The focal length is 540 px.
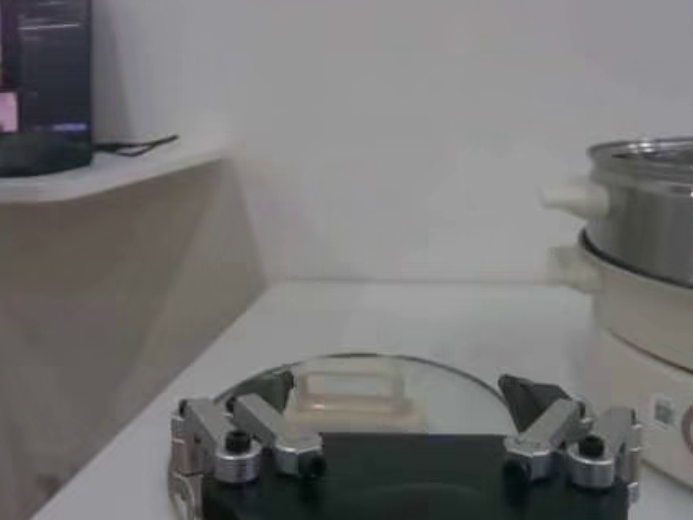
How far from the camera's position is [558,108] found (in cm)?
69.4

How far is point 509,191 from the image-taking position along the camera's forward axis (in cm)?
74.0

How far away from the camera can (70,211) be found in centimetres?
91.7

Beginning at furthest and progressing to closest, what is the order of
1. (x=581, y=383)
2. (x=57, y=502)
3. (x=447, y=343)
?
(x=447, y=343)
(x=581, y=383)
(x=57, y=502)

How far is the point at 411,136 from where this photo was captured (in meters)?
0.752

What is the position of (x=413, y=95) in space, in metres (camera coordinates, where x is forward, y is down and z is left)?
(0.737, -0.229, -0.094)

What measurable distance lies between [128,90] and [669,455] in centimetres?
83.8

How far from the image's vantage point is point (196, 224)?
0.875m

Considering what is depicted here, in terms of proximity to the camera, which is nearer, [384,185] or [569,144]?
[569,144]

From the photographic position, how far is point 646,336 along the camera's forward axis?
36.3cm

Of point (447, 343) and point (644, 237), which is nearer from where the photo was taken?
point (644, 237)

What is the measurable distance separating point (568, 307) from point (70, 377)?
0.879 m

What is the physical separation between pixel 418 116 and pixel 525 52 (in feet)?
0.535

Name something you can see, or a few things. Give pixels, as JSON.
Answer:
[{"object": "cover", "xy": [361, 387]}]

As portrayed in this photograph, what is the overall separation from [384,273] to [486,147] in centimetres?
23.9

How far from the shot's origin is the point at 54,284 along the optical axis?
0.971 metres

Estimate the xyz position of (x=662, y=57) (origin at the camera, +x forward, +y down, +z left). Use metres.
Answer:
(0.646, -0.255, -0.400)

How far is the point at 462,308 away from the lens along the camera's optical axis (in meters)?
0.693
